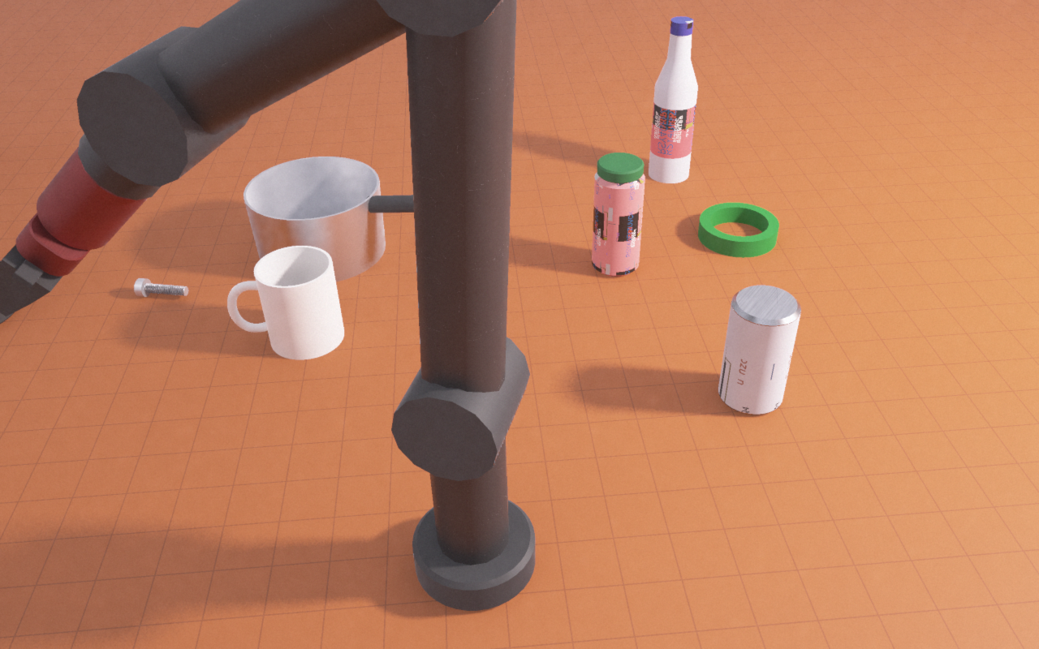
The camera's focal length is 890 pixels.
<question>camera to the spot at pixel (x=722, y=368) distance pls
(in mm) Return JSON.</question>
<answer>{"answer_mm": 915}</answer>
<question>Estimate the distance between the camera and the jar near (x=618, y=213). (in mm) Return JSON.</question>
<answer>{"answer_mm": 1062}</answer>
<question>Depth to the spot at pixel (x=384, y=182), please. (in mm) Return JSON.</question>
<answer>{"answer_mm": 1339}</answer>
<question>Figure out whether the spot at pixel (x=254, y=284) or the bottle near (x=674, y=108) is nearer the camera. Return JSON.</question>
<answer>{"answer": "spot at pixel (x=254, y=284)"}</answer>
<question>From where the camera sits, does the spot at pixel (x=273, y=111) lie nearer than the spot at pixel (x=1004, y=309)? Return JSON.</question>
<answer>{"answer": false}</answer>
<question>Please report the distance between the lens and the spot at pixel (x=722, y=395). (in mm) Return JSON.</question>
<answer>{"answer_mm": 926}</answer>
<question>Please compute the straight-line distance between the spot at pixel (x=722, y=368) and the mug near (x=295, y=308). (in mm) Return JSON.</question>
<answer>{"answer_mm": 457}</answer>
